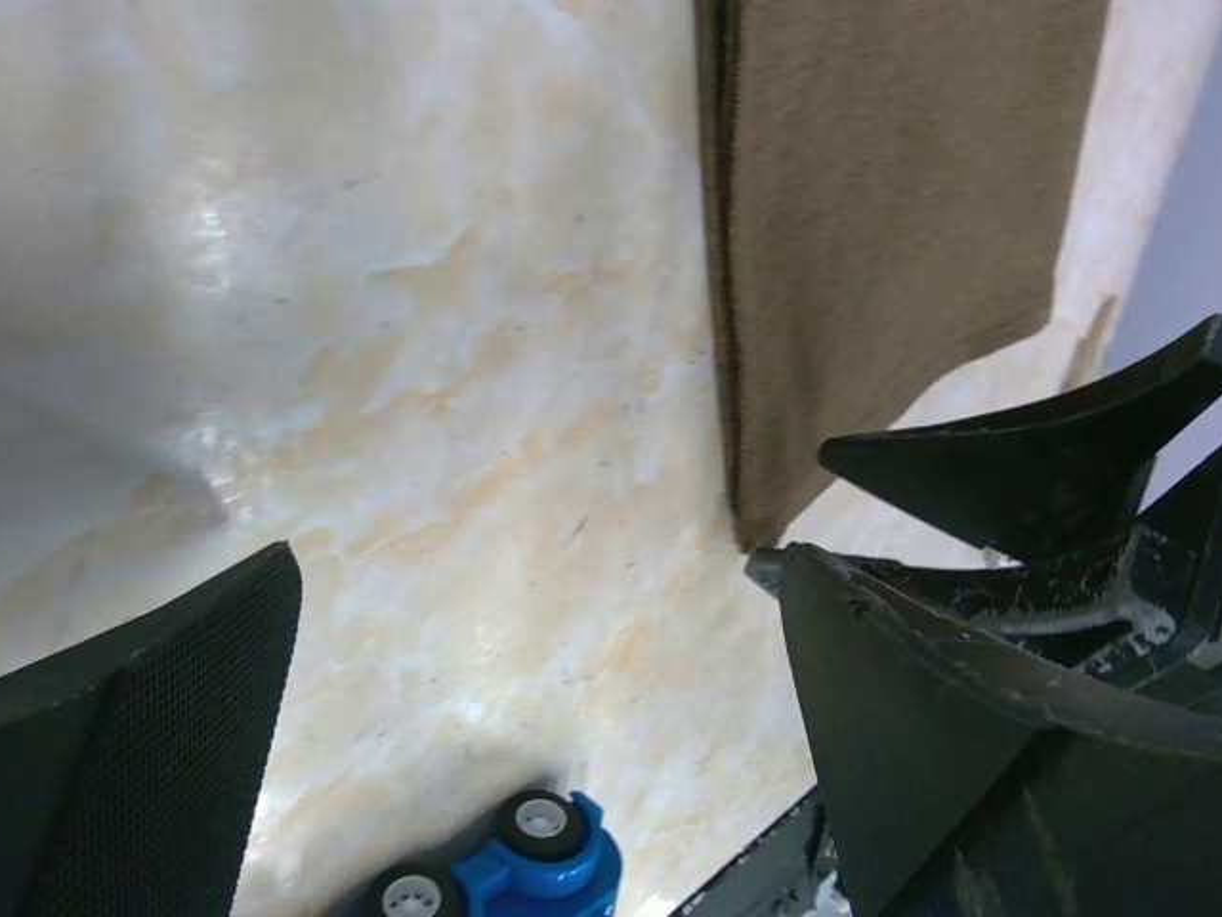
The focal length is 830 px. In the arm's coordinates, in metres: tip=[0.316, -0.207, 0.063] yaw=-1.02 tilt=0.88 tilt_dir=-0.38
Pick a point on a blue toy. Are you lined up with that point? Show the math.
Blue toy: pixel (547, 870)
Spot straight below the gripper: (386, 484)
Error right in the picture ≈ 0.031 m
Error up in the picture ≈ -0.126 m
Picture right, in the arm's axes = (cos(yaw), sin(yaw)) = (cos(-1.02), sin(-1.02)) = (0.523, -0.852)
Picture up, in the arm's axes = (-sin(yaw), cos(yaw)) = (0.852, 0.523)
Move = error right × picture right + error up × picture up = 0.031 × (0.523, -0.852) + (-0.126) × (0.852, 0.523) = (-0.091, -0.092) m
Goal = tip + move = (0.316, -0.207) + (-0.091, -0.092) = (0.225, -0.299) m
Distance to move = √((-0.091)² + (-0.092)²) = 0.129 m
Lined up (within 0.02 m)? 0.129 ≥ 0.02, so no
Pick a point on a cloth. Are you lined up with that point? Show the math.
Cloth: pixel (894, 109)
Spot straight below the gripper: (386, 484)
Error right in the picture ≈ 0.208 m
Error up in the picture ≈ 0.077 m
Picture right, in the arm's axes = (cos(yaw), sin(yaw)) = (cos(-1.02), sin(-1.02)) = (0.523, -0.852)
Picture up, in the arm's axes = (-sin(yaw), cos(yaw)) = (0.852, 0.523)
Move = error right × picture right + error up × picture up = 0.208 × (0.523, -0.852) + 0.077 × (0.852, 0.523) = (0.174, -0.137) m
Goal = tip + move = (0.316, -0.207) + (0.174, -0.137) = (0.490, -0.344) m
Distance to move = √(0.174² + (-0.137)²) = 0.221 m
Lined up (within 0.02 m)? 0.221 ≥ 0.02, so no
